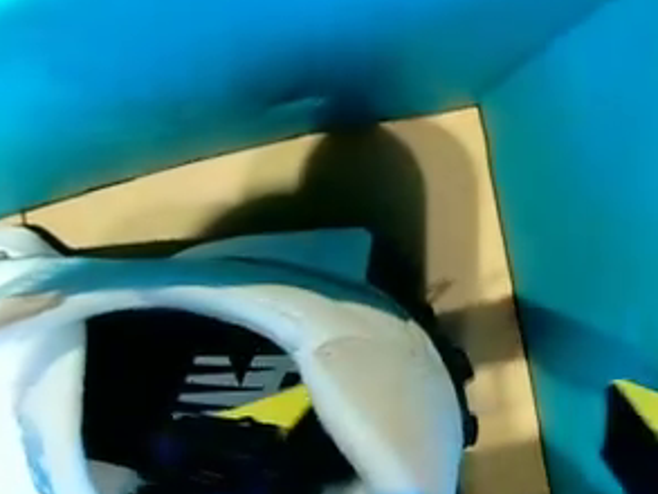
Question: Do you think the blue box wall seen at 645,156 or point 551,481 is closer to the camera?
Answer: The blue box wall seen at 645,156.

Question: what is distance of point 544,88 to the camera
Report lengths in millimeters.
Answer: 125 millimeters.

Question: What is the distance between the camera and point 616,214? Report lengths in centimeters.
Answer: 10.3 centimeters.

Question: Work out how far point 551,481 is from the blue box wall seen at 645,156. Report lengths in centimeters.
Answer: 17.3 centimeters.

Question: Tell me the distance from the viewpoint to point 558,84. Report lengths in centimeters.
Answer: 11.6 centimeters.

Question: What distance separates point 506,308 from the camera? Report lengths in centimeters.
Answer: 18.9 centimeters.

